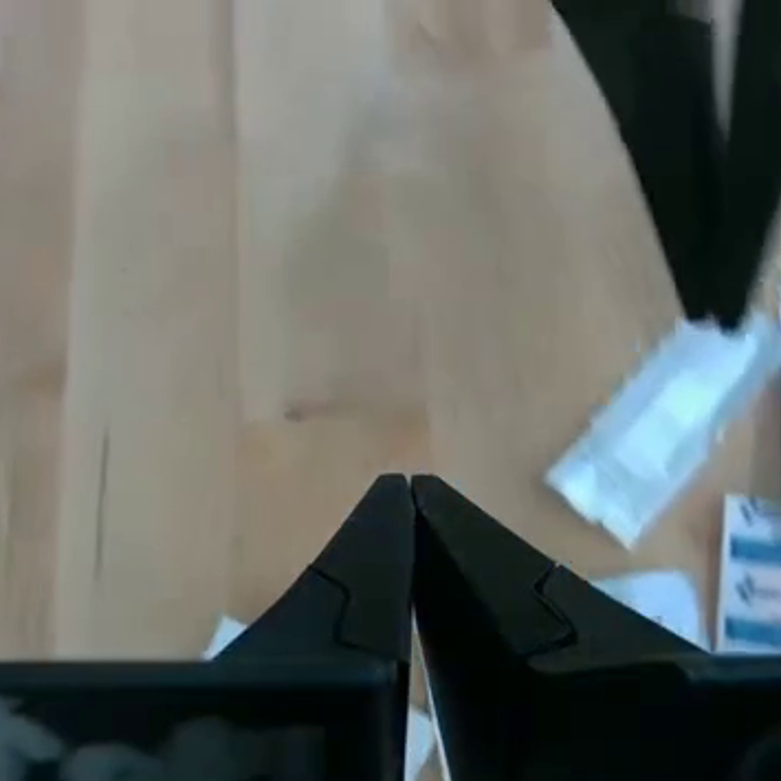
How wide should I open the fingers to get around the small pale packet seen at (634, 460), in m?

0.021 m

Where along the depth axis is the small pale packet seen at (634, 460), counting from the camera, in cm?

15.2 cm

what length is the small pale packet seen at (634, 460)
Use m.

0.060 m

